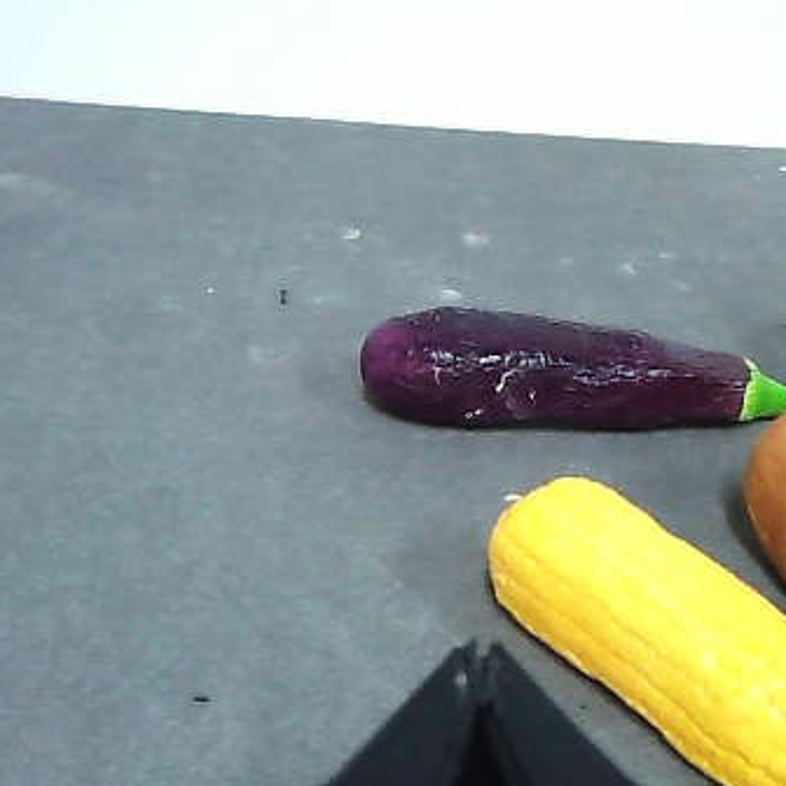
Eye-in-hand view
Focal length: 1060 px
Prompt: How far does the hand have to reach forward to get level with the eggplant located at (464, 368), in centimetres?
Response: 25.5

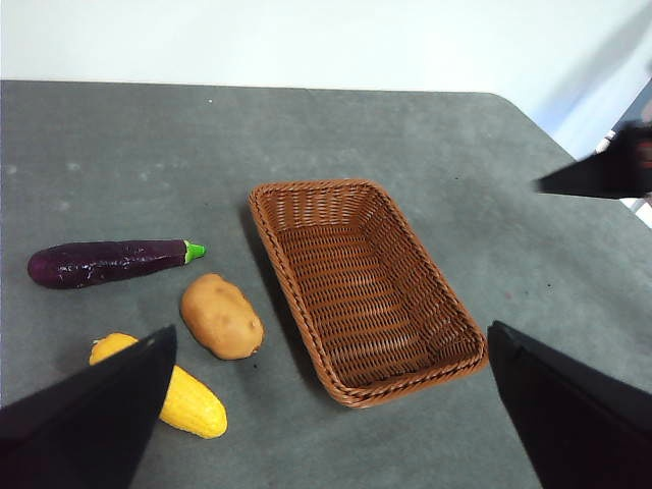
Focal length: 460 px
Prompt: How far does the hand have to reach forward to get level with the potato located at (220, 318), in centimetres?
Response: 26.8

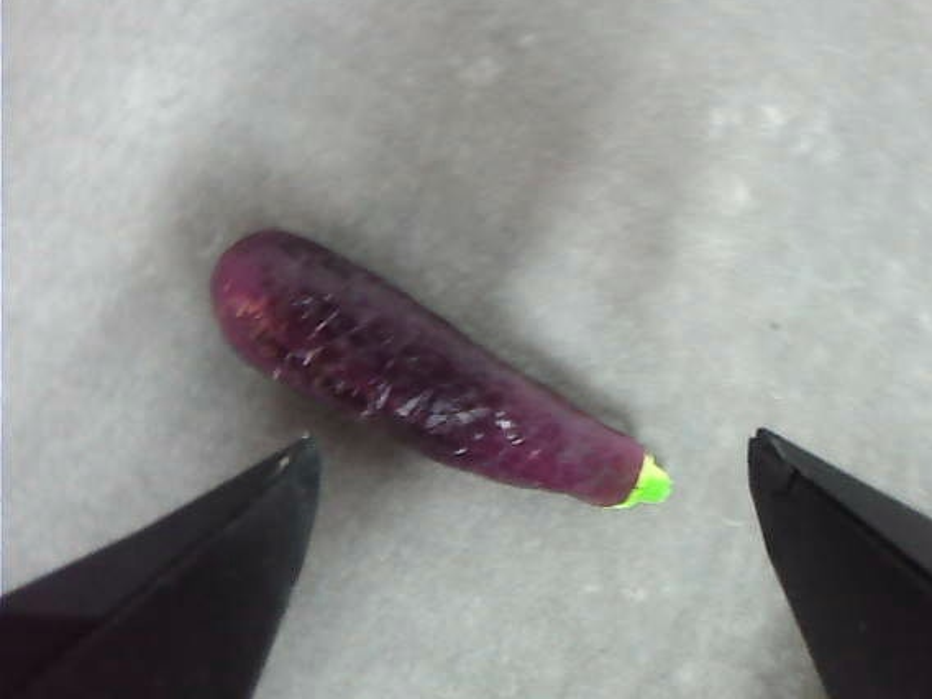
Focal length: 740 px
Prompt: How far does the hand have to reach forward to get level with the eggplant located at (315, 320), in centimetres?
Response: 7.6

